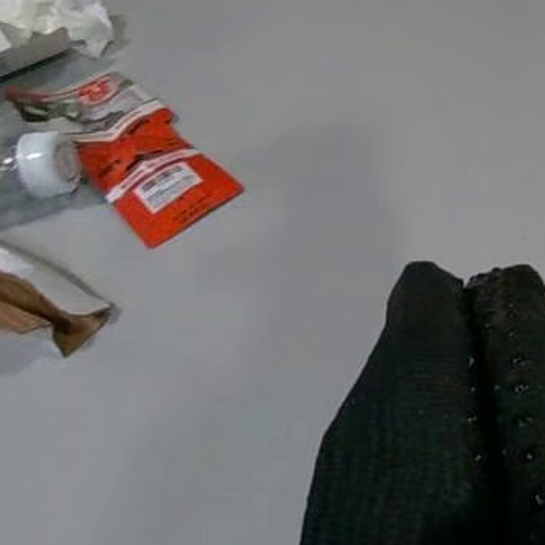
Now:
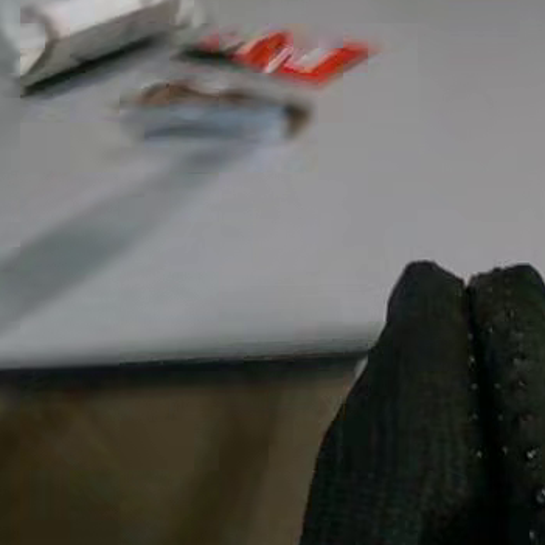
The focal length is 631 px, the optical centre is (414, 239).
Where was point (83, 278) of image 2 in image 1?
out of view
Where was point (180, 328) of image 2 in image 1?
out of view
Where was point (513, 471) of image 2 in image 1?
on the gripper
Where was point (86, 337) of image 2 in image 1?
out of view
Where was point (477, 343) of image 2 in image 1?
on the gripper
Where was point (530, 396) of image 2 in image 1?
on the gripper
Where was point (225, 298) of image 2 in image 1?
out of view
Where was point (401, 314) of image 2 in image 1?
on the gripper
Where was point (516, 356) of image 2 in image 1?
on the gripper
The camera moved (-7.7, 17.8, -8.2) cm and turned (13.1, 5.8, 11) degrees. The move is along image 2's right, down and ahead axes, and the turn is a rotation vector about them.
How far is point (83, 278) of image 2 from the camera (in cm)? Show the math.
In image 1: out of view, so can't triangulate
Depth ≈ 21.9 cm
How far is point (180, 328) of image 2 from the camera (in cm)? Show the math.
In image 1: out of view, so can't triangulate
Depth ≈ 19.2 cm
